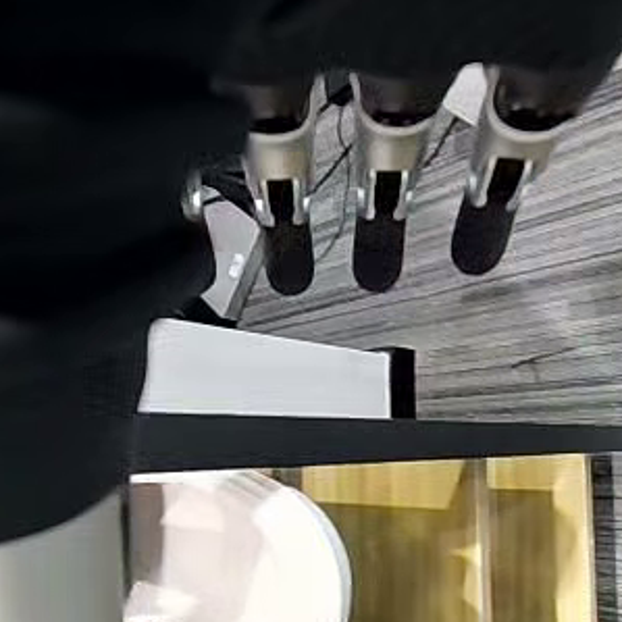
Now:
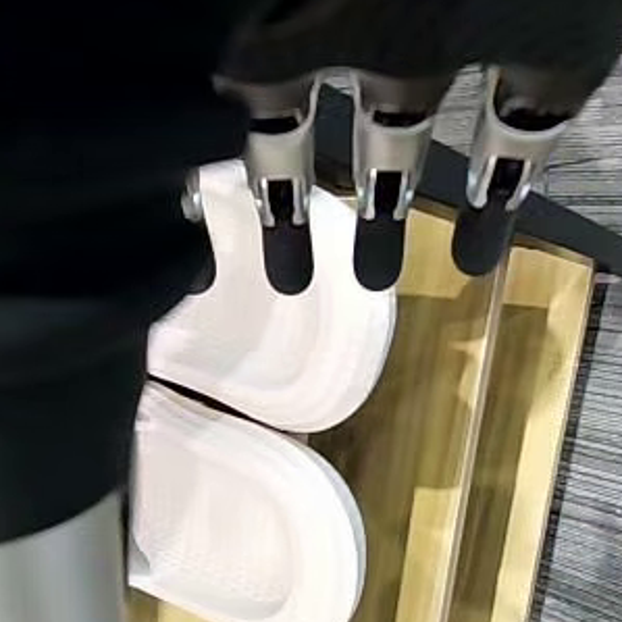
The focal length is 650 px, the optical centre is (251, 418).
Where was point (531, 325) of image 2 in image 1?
[538, 507]
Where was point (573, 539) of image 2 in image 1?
out of view
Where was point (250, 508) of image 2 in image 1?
out of view
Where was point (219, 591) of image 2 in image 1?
out of view
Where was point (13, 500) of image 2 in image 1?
on the gripper
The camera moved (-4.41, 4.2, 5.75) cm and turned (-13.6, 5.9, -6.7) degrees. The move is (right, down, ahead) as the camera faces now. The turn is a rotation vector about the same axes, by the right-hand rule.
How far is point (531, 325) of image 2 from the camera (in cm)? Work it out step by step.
Same point in image 1: (538, 507)
Lens distortion: small
Corrected for the turn = (538, 507) rotated by (13.6, -5.9, 6.7) degrees = (456, 379)
Shift in x = 456 - 531 = -75 px
Pixels from centre = 456 - 251 = 205 px
Depth = (focal length * move right - pixels from centre * move ahead) / shift = (650 * (-4.41) - 205 * 5.75) / (-75) = (-2866.5 - 1178.75) / (-75) = -4045.25 / (-75) = 53.9 cm
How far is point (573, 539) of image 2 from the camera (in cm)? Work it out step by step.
Same point in image 1: out of view, so can't triangulate
Estimated depth ≈ 64.0 cm
